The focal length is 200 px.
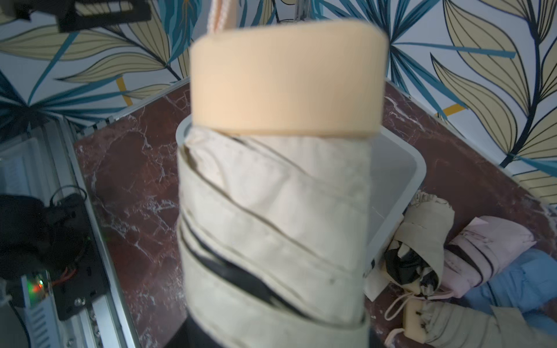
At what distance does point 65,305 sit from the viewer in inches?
12.31

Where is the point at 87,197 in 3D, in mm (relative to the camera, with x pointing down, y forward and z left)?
(50, 393, 375)

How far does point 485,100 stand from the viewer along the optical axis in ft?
1.31

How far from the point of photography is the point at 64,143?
447 mm

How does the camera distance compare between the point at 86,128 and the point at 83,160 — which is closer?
the point at 83,160

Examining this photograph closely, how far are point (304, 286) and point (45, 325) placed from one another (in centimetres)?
48.3

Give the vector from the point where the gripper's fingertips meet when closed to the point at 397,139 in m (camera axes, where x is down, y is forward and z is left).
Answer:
(-0.091, 0.174, -0.170)

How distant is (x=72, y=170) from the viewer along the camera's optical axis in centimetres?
41.7

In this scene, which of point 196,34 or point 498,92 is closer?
point 498,92

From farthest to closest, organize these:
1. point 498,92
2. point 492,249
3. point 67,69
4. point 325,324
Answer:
point 67,69 > point 498,92 > point 492,249 > point 325,324

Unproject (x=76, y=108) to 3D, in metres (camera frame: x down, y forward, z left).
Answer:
(-0.143, 0.478, 0.484)

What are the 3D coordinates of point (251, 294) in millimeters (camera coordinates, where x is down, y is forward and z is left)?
(38, 65, 7)

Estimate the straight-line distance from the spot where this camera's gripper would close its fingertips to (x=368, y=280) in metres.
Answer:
0.30

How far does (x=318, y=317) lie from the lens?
2.59 inches

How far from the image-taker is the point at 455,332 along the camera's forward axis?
10.36 inches

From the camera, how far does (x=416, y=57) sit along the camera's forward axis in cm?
46.0

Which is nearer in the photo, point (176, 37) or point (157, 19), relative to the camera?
point (157, 19)

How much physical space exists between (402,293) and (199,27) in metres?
0.71

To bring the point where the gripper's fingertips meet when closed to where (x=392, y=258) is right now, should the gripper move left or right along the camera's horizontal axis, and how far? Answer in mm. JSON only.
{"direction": "right", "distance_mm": 180}

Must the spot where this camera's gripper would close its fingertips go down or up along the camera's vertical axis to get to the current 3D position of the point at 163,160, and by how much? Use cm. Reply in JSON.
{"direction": "up", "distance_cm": 7.2}

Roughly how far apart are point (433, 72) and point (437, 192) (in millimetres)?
260

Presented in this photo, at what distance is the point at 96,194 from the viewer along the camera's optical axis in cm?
39.7

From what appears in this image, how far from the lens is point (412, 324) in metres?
0.28

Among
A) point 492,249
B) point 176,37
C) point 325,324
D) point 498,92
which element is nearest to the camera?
point 325,324

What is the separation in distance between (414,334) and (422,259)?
10.1cm

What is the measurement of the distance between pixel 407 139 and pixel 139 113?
24.98 inches

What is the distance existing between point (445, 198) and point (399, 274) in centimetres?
20.5
